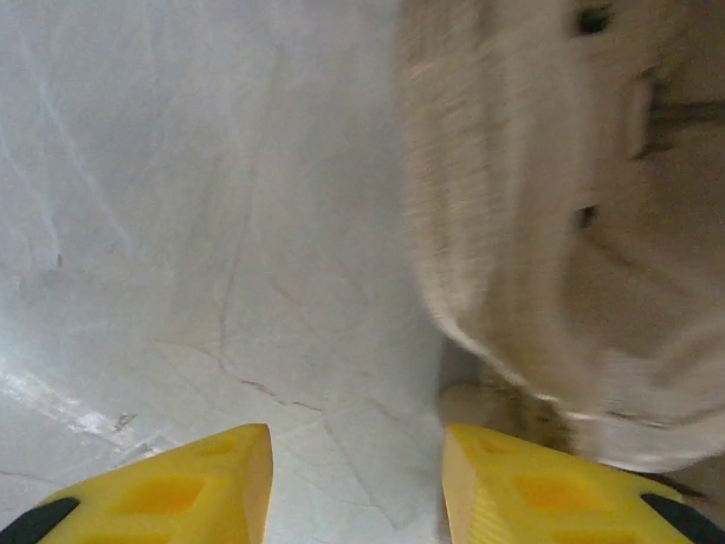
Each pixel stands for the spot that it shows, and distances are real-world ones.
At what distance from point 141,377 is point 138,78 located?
0.241ft

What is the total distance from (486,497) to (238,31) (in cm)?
10.9

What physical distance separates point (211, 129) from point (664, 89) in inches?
4.10

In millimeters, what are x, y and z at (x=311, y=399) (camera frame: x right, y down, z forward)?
(-15, 39, 141)

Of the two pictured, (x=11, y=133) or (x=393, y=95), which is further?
(x=393, y=95)

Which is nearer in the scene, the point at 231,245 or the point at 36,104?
the point at 36,104

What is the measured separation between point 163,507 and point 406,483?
11.1 cm

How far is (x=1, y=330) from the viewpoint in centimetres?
10.5

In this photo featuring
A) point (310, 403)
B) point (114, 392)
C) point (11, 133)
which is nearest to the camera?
point (11, 133)

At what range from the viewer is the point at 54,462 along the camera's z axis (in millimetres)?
116

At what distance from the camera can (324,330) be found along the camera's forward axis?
0.14 meters

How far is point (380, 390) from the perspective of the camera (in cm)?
14.9

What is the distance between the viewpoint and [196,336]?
122mm

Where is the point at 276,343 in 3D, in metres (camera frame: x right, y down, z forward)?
(-0.025, 0.020, 0.132)

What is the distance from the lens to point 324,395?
14.2cm

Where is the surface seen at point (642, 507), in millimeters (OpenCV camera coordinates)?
(36, 31, 60)

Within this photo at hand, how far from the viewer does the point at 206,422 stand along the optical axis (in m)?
0.13

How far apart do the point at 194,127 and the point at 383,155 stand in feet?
0.17

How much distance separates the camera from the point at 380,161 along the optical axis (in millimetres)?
130

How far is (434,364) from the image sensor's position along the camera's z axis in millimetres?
155

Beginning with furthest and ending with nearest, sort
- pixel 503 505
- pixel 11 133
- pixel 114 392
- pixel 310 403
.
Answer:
1. pixel 310 403
2. pixel 114 392
3. pixel 11 133
4. pixel 503 505

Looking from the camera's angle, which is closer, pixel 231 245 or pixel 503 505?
pixel 503 505
